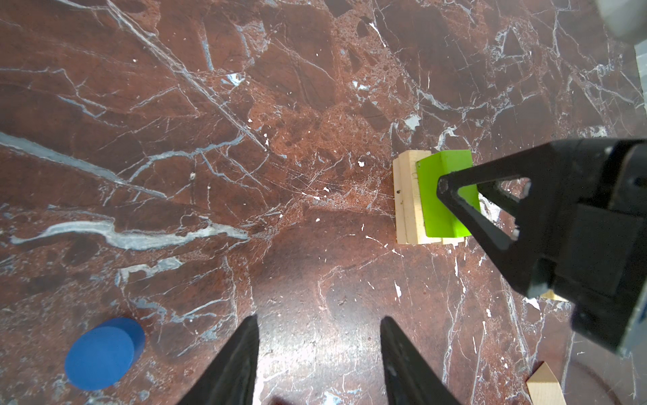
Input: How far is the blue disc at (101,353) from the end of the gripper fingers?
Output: 12.8 centimetres
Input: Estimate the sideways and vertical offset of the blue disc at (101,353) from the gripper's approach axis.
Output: left 12.1 centimetres, then down 3.9 centimetres
